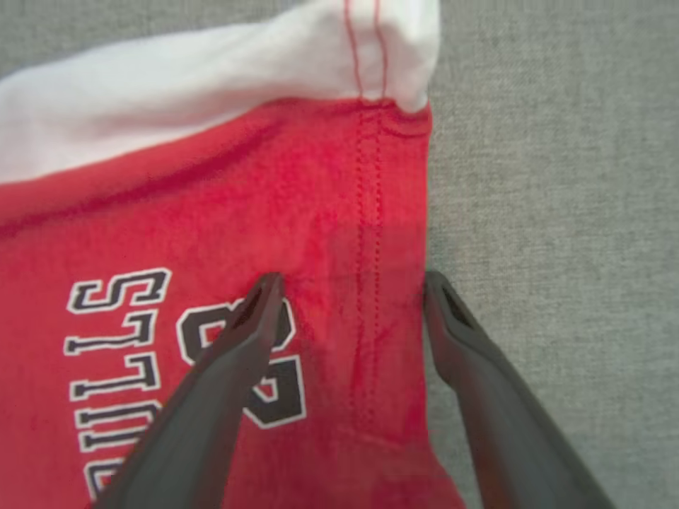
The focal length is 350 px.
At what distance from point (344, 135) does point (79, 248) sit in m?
0.081

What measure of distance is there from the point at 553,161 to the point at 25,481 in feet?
0.571

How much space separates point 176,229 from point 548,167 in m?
0.105

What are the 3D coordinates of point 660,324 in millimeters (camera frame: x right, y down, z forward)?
(92, 20, 98)

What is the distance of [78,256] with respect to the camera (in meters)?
0.096

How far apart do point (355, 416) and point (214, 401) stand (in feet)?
0.144

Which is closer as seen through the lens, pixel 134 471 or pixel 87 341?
pixel 134 471

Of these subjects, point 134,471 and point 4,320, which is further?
point 4,320

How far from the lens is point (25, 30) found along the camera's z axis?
101mm

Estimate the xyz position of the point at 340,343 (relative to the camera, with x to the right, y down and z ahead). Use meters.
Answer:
(0.000, 0.024, 0.096)

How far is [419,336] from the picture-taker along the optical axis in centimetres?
9.7

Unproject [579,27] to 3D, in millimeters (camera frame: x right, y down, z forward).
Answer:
(69, -66, 98)

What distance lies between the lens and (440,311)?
8.7 cm

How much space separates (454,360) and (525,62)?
0.085 metres

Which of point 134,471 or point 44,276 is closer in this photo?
point 134,471

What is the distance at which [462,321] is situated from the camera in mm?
86

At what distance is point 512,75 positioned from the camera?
9.8 cm

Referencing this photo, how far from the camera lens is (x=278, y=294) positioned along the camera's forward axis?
0.093 metres

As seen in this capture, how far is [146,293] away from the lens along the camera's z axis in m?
0.095

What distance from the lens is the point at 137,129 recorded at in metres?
0.091

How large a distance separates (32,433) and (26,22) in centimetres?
12.2
